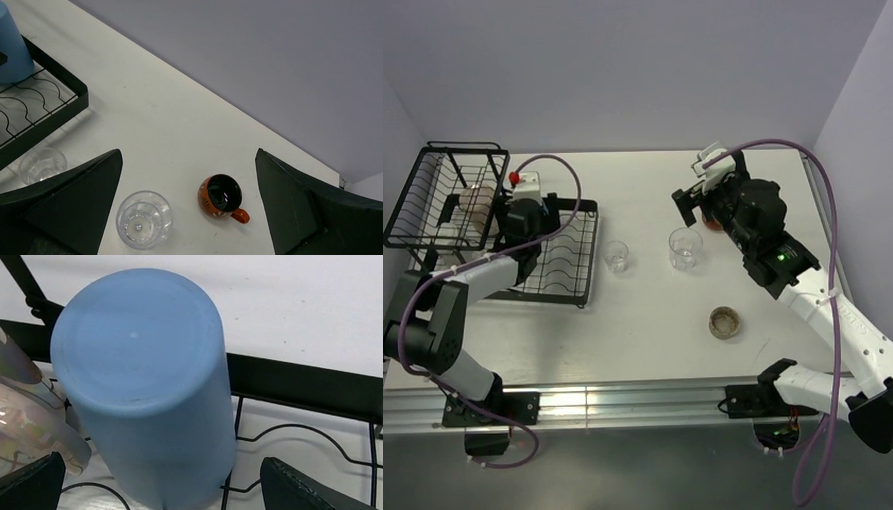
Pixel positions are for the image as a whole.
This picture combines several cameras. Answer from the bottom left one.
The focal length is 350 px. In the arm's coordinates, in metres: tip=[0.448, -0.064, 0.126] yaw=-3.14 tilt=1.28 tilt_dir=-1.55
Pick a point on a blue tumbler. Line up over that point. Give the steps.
Blue tumbler: pixel (145, 383)
Spot straight below the gripper: (164, 472)
Error right in the picture ≈ -0.001 m
Error up in the picture ≈ 0.016 m
Picture right, in the arm's axes = (cos(yaw), sin(yaw)) = (cos(-3.14), sin(-3.14)) = (-1.000, -0.002)
Picture up, in the arm's axes = (-sin(yaw), cos(yaw)) = (0.002, -1.000)
Move = error right · picture right + error up · picture up = -0.001 · (-1.000, -0.002) + 0.016 · (0.002, -1.000) = (0.001, -0.016) m
Target = tip + move = (0.448, -0.064) + (0.001, -0.016) = (0.449, -0.080) m
Length of the move = √(0.001² + (-0.016)²) = 0.016 m
Already lined up (within 0.02 m)? 0.016 < 0.02, so yes
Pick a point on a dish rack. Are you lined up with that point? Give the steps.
Dish rack: pixel (319, 379)
Spot straight below the gripper: (164, 472)
Error right in the picture ≈ 0.091 m
Error up in the picture ≈ 0.069 m
Picture right, in the arm's axes = (cos(yaw), sin(yaw)) = (cos(-3.14), sin(-3.14)) = (-1.000, -0.002)
Picture up, in the arm's axes = (-sin(yaw), cos(yaw)) = (0.002, -1.000)
Move = error right · picture right + error up · picture up = 0.091 · (-1.000, -0.002) + 0.069 · (0.002, -1.000) = (-0.091, -0.069) m
Target = tip + move = (0.448, -0.064) + (-0.091, -0.069) = (0.357, -0.133) m
Length of the move = √((-0.091)² + (-0.069)²) = 0.114 m
Lined up (within 0.02 m)? 0.114 ≥ 0.02, so no
